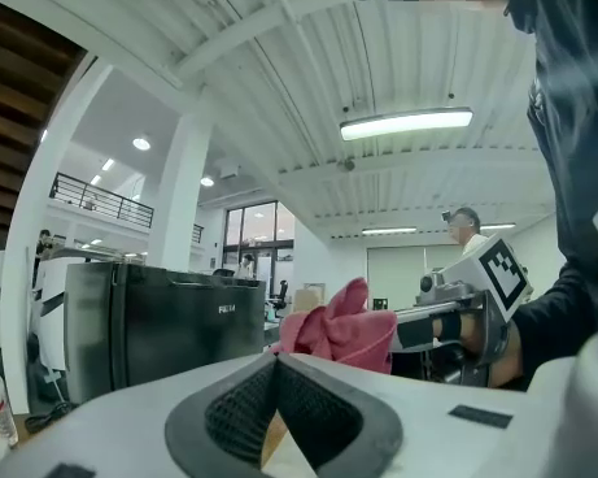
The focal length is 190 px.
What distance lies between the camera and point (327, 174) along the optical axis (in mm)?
2723

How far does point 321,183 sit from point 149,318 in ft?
10.729

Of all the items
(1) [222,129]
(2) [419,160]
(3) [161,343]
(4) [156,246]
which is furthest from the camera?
(2) [419,160]

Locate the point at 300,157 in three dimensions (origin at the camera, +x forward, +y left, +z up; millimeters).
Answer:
(2643, -33, 1123)

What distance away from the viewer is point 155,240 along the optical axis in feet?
3.808

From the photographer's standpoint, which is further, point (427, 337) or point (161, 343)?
point (161, 343)

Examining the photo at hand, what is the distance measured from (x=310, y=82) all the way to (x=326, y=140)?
82.1cm

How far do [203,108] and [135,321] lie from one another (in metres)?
1.913

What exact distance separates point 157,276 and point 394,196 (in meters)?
4.045

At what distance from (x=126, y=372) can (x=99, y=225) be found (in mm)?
6881

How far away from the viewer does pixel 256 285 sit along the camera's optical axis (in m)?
0.533

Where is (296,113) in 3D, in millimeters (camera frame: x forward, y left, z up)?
(1908, 0, 1323)

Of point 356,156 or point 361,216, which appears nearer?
point 356,156

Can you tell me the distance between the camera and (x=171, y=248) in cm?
114.2

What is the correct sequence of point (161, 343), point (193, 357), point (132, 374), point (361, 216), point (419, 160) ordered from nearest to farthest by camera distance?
point (132, 374)
point (161, 343)
point (193, 357)
point (419, 160)
point (361, 216)

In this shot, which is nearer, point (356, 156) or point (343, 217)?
point (356, 156)

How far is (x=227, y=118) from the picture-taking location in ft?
5.846

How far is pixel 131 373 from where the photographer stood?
18.0cm

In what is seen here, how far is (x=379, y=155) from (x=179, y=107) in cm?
238.3

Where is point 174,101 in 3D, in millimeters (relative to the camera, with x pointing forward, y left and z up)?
(1325, 1035, 1228)

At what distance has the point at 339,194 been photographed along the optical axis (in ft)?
11.882

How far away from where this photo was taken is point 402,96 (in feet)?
5.255

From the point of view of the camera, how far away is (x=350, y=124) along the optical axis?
64.83 inches
